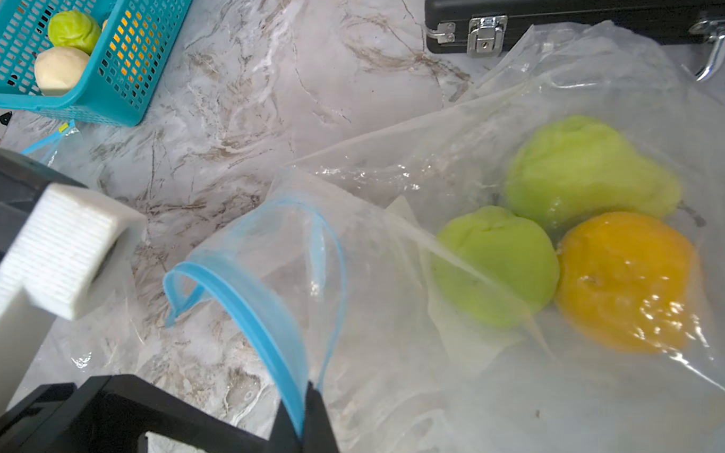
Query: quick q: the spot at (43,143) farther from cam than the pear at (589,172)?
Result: yes
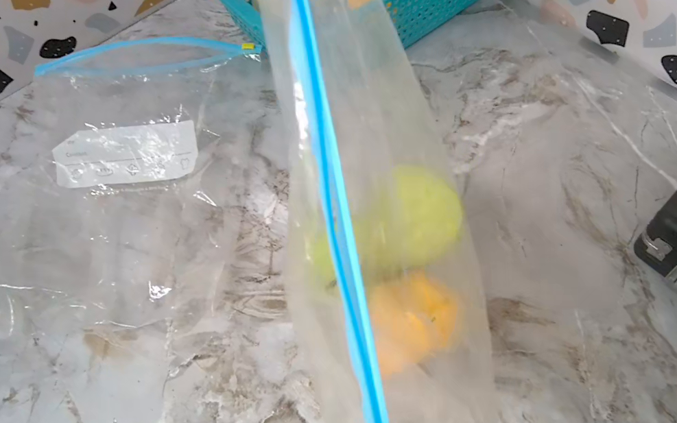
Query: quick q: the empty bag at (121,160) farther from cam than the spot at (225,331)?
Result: yes
